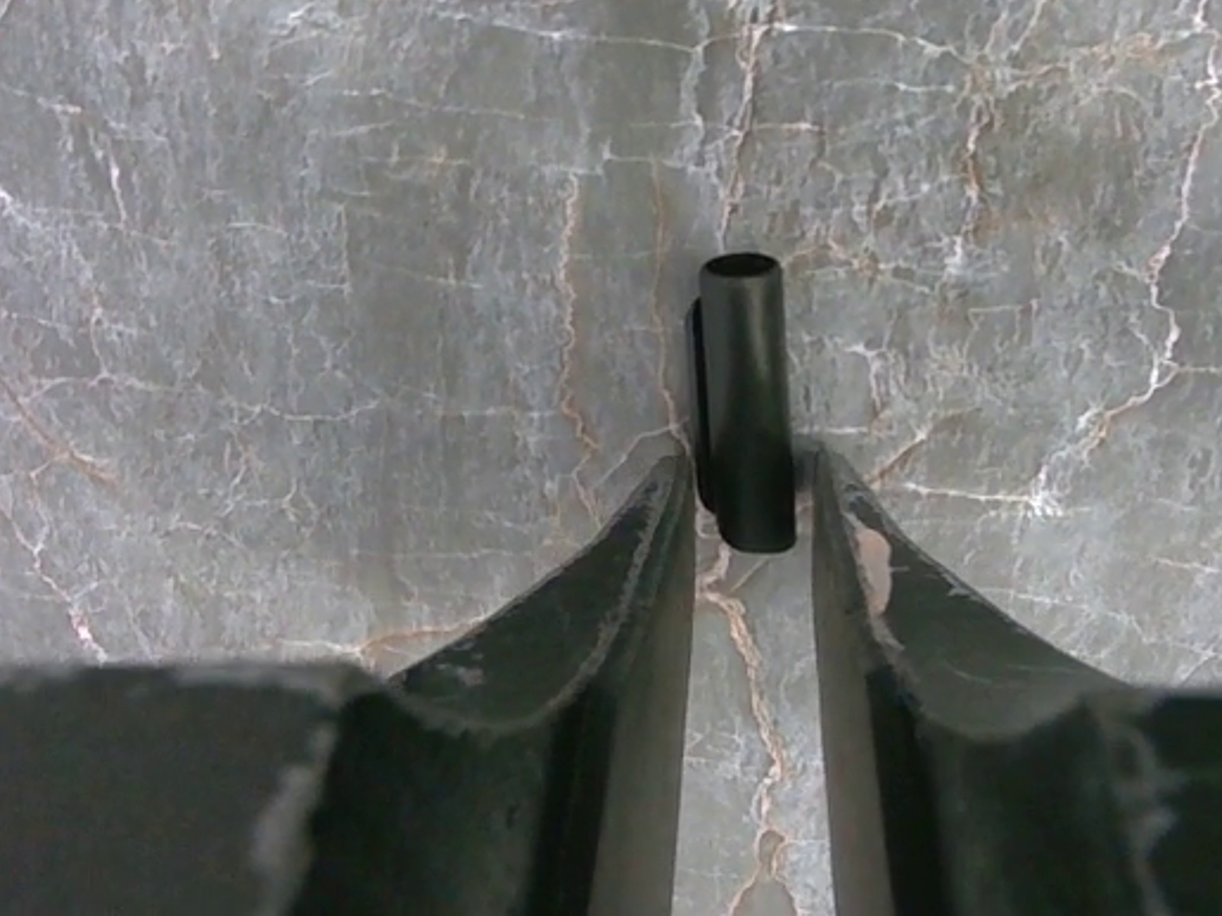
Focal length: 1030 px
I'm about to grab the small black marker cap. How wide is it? Around 1.4 centimetres, I'd say.
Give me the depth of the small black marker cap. The depth is 13.5 centimetres.
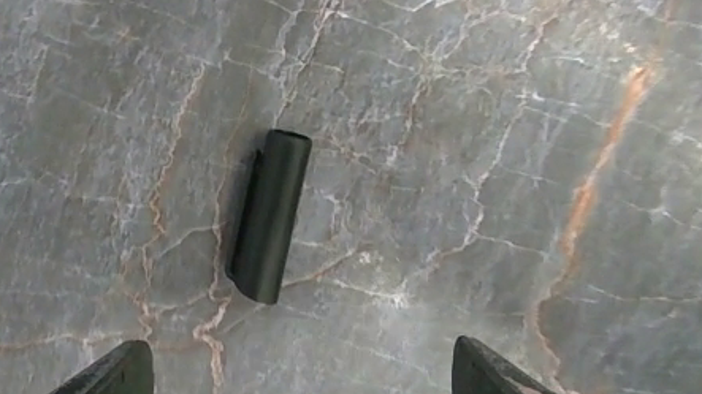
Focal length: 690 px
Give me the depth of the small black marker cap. The depth is 16.3 centimetres.
